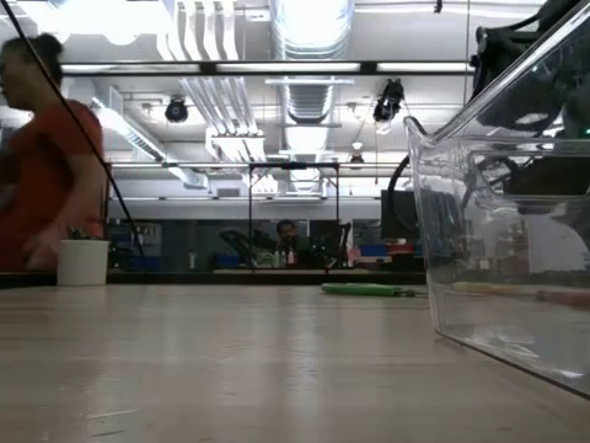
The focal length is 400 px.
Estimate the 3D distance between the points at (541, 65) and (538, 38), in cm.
4.3
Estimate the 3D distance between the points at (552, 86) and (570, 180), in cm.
8.7
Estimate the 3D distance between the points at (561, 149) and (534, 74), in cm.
8.0
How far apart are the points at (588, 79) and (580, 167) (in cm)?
10.8
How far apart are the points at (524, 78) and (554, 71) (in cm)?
2.6
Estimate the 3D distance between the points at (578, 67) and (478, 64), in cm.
7.4
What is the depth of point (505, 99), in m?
0.319
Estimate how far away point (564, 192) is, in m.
0.284
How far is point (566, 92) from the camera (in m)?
0.322
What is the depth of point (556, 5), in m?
0.356
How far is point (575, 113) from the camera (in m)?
0.339
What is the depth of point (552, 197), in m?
0.291
